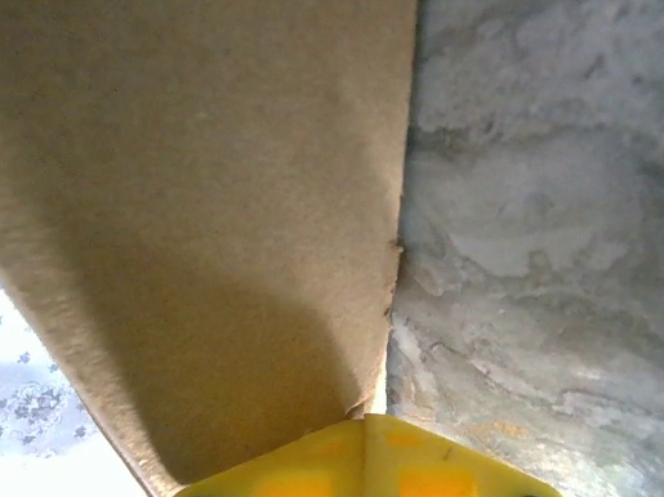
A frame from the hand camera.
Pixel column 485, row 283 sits 2.4 in from the camera.
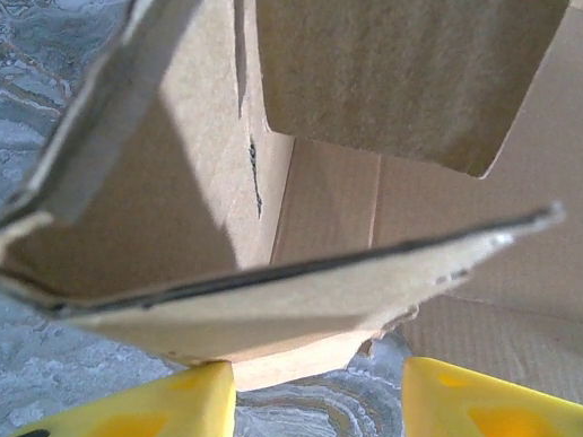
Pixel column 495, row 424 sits 2.7 in from the camera.
